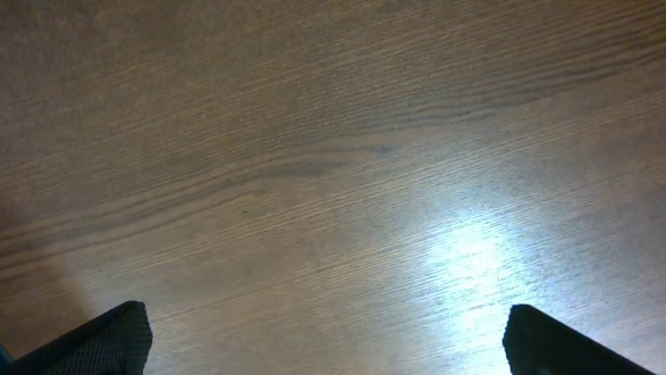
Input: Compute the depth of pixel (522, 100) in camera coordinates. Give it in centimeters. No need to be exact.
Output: 26 cm
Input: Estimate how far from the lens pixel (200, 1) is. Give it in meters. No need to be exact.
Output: 0.23 m
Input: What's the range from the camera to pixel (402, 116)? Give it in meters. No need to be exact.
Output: 0.26 m
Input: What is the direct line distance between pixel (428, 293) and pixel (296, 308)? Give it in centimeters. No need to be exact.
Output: 11 cm
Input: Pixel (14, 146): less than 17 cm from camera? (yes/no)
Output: No
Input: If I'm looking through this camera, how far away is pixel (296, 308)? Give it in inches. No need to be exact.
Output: 12 in
